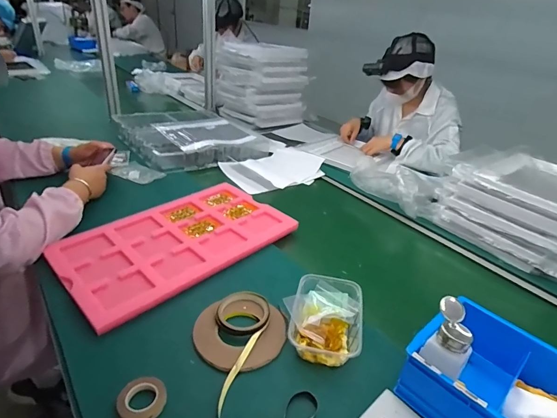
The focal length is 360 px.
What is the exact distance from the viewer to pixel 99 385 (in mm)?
506

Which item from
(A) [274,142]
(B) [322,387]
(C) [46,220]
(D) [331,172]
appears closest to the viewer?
(B) [322,387]

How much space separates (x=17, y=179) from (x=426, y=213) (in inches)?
48.33

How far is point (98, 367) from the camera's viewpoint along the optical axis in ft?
1.744

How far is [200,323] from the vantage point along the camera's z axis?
0.626 m

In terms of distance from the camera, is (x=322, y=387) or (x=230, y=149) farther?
(x=230, y=149)

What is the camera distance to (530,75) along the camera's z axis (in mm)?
1440

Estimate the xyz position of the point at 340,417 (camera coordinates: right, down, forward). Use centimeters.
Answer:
(8.5, 28.7, 49.0)

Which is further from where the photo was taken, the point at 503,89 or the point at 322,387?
the point at 503,89

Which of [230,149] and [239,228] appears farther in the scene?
[230,149]

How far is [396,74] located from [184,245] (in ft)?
3.150

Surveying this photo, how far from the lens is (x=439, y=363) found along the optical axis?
469 mm

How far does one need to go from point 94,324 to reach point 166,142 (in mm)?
910

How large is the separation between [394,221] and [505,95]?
3.115 feet

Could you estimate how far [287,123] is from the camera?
1.716m

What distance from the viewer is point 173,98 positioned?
84.38 inches

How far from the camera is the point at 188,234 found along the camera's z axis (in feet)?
2.754

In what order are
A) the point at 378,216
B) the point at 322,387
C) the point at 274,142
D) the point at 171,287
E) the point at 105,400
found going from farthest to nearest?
1. the point at 274,142
2. the point at 378,216
3. the point at 171,287
4. the point at 322,387
5. the point at 105,400

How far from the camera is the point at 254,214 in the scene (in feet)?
3.030

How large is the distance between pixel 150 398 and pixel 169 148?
99.6cm

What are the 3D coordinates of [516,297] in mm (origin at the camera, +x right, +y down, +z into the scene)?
(577, 215, 863)

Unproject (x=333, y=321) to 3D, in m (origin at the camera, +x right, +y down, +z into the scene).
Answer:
(0.090, 0.183, 0.582)

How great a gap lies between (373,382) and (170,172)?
891 millimetres
